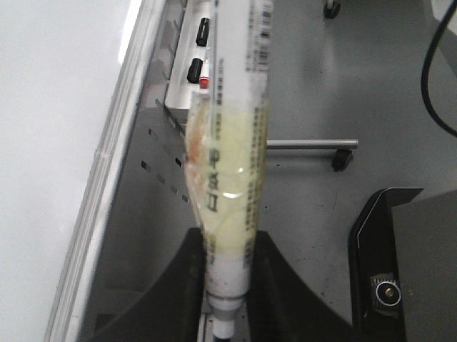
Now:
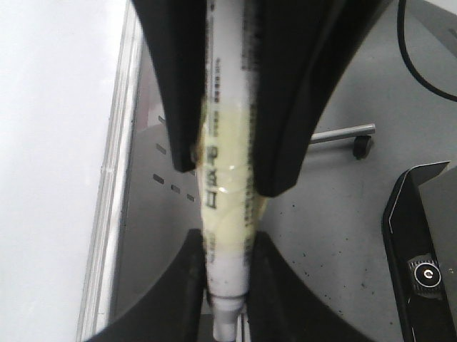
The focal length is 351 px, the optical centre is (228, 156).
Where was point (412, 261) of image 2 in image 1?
[375, 278]
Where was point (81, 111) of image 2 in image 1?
[80, 83]
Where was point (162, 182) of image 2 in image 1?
[149, 171]
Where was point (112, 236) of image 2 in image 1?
[98, 230]
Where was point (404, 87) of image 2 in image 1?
[391, 108]
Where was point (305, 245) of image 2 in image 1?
hidden
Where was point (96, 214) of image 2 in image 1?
[83, 203]
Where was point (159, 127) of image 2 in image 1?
[155, 111]
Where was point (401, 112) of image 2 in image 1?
[384, 132]
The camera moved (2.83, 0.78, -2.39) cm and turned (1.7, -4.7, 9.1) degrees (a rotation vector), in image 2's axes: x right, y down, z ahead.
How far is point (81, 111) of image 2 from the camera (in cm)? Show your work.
In image 1: (80, 83)
Lens distortion: small
Corrected for the turn = (80, 83) rotated by (-1.7, 4.7, -9.1) degrees = (105, 117)
Shift in x = 105 - 81 = 24 px
Pixels from centre = 105 - 228 = -123 px
Depth = (focal length * move right - pixels from centre * move ahead) / shift = (351 * 2.83 - (-123) * (-2.39)) / 24 = (993.33 - 293.97) / 24 = 699.36 / 24 = 29.1 cm
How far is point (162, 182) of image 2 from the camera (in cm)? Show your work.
In image 1: (149, 171)
Lens distortion: small
Corrected for the turn = (149, 171) rotated by (-1.7, 4.7, -9.1) degrees = (183, 191)
Shift in x = 183 - 162 = 21 px
Pixels from centre = 183 - 228 = -45 px
Depth = (focal length * move right - pixels from centre * move ahead) / shift = (351 * 2.83 - (-45) * (-2.39)) / 21 = (993.33 - 107.55) / 21 = 885.78 / 21 = 42.2 cm
